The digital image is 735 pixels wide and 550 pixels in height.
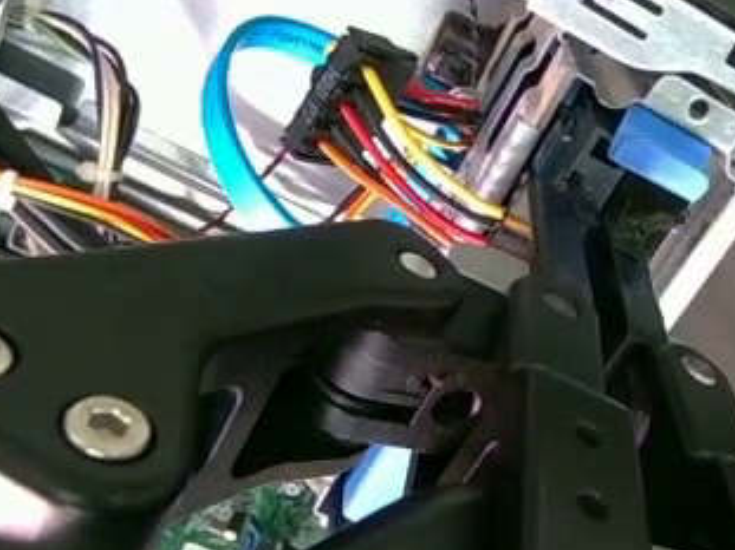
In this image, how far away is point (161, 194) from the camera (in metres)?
0.338

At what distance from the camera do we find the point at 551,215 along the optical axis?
0.148 meters

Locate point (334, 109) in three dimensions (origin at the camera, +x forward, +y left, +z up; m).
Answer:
(0.163, 0.005, 0.028)

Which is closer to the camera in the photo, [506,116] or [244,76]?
[506,116]

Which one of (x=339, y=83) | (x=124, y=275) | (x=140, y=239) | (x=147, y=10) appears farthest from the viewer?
(x=147, y=10)

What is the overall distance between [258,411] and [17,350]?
3.1 centimetres

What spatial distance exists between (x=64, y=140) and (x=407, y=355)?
0.247 meters

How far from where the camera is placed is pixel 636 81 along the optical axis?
0.147m

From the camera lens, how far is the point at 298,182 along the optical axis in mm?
328

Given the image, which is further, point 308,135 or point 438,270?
point 308,135

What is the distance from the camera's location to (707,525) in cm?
9.4

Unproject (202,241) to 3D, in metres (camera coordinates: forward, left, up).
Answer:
(0.099, 0.017, 0.003)

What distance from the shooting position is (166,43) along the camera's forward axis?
1.039 feet

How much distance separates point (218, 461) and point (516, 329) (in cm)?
3.7

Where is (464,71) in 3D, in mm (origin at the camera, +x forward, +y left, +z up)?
(273, -29, 59)

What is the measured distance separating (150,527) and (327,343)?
0.038 meters

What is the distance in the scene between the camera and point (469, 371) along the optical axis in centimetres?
11.0

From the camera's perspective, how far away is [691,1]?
12.9 cm

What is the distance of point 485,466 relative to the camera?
0.093 metres

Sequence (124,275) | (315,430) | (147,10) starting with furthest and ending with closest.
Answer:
(147,10) → (315,430) → (124,275)

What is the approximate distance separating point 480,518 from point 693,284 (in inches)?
3.76

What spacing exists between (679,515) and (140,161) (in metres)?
0.267

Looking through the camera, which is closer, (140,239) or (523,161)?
(523,161)
